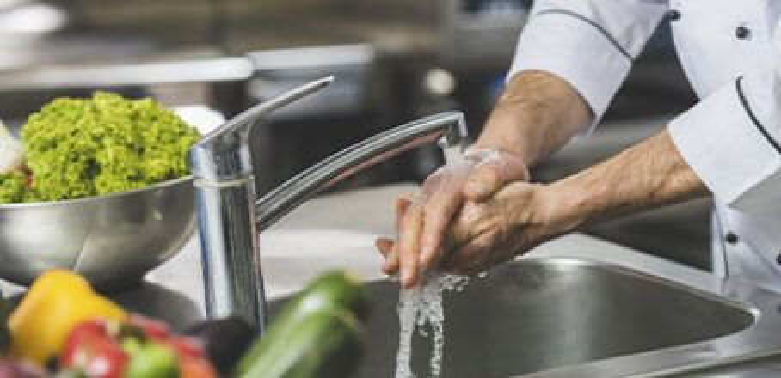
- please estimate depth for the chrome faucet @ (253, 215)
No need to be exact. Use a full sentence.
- Relative to the camera, the chrome faucet @ (253, 215) sits at a depth of 163 cm.
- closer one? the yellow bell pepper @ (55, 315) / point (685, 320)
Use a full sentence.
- Measured from the camera, the closer of the yellow bell pepper @ (55, 315) and point (685, 320) is the yellow bell pepper @ (55, 315).
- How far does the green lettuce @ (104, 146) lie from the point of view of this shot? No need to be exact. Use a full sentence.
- The distance between the lens and the green lettuce @ (104, 146) is 187 cm.
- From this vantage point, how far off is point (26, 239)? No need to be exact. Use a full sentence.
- By my estimate, point (26, 239) is 183 cm from the camera.
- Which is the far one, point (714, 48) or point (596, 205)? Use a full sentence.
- For point (714, 48) versus point (596, 205), the deeper object is point (714, 48).
